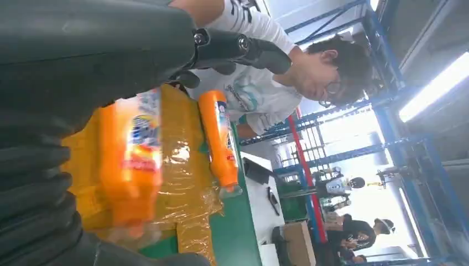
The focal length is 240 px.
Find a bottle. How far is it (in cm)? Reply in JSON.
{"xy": [212, 100], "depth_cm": 62.3}
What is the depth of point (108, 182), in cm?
31.3
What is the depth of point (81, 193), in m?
0.293
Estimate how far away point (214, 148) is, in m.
0.600
